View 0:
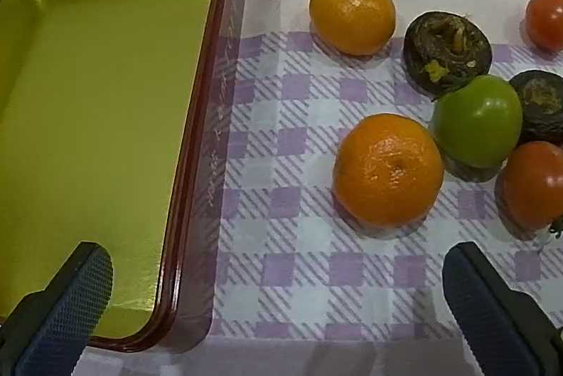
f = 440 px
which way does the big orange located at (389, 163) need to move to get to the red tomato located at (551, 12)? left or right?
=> right
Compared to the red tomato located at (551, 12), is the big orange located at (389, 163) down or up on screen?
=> down
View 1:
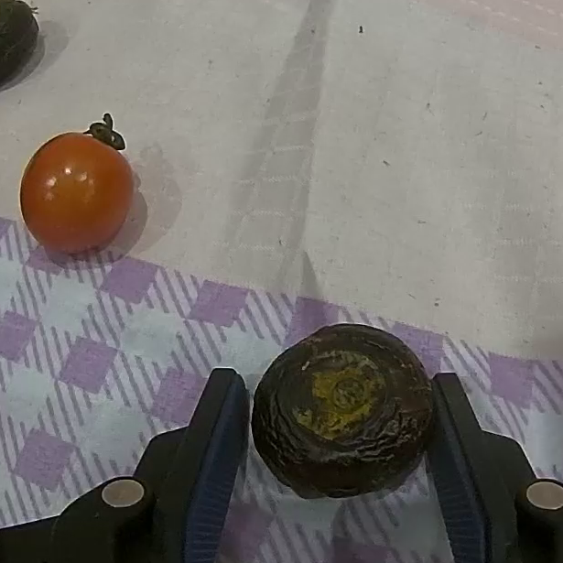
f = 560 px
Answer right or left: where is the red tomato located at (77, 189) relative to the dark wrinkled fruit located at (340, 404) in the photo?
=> left
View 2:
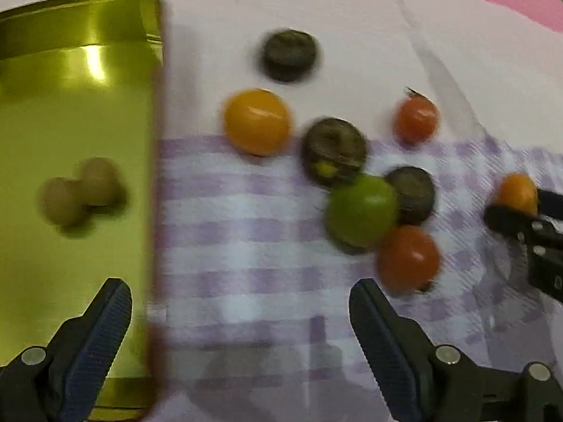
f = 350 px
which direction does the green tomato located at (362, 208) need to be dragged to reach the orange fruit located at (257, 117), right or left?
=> left
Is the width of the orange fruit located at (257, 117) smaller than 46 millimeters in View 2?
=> yes
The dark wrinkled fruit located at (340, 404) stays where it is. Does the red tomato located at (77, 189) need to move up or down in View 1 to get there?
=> down
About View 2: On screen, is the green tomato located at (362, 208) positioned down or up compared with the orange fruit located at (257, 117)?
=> down
